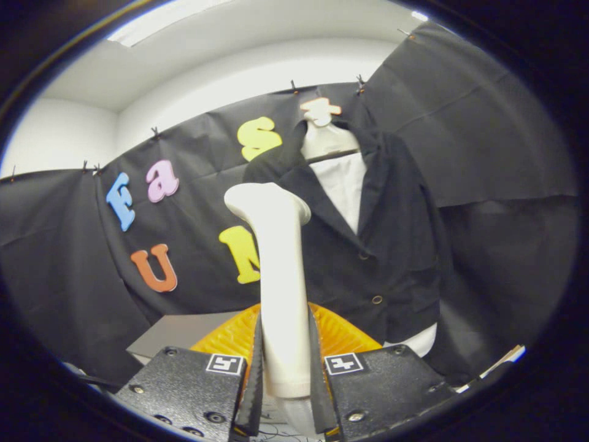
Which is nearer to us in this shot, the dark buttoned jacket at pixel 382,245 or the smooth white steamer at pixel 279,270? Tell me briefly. The smooth white steamer is nearer.
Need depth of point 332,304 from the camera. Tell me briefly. That's 36.0 cm.
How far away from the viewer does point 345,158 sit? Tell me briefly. Estimated at 40.3 cm.
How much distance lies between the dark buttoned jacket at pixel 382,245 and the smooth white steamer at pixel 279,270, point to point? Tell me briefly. About 31.3 cm, straight-line.
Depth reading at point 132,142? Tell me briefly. Point 132,142 sits about 75.2 cm away.
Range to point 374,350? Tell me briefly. The camera is 6.5 cm from point 374,350.
